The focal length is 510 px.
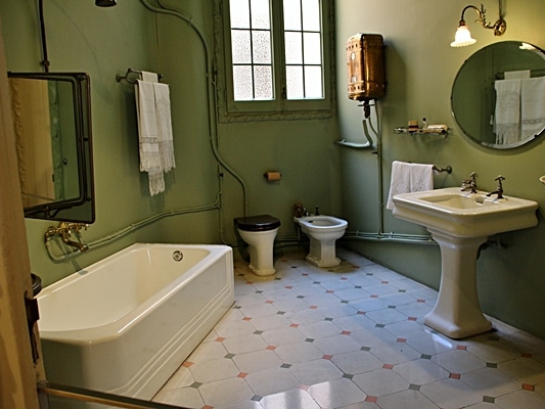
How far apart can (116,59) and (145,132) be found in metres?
0.58

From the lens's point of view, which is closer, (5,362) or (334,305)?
(5,362)

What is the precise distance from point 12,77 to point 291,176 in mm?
3600

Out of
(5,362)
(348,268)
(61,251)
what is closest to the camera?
(5,362)

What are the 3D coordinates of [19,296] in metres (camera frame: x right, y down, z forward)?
(-0.42, 0.15, 0.86)

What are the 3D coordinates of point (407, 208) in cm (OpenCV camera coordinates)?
(89, 2, 333)

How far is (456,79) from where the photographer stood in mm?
3552

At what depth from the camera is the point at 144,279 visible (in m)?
3.88

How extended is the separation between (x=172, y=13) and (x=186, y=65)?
46cm

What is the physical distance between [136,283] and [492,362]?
2484 mm

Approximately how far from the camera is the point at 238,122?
500cm

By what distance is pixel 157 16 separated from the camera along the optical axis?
4.45 m

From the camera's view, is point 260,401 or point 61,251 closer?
point 260,401

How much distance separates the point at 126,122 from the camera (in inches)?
155

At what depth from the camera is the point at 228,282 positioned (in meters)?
3.88

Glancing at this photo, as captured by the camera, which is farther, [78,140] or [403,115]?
[403,115]

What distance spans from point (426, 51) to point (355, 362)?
2.38 m

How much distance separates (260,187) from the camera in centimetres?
517

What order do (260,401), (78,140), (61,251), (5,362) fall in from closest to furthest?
1. (5,362)
2. (78,140)
3. (260,401)
4. (61,251)

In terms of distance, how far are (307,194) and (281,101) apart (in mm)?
1005

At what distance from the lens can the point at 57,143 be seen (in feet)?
6.71

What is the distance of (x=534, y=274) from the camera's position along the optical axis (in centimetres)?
309

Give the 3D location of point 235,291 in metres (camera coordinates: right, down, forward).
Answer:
(-0.31, 0.74, 4.27)
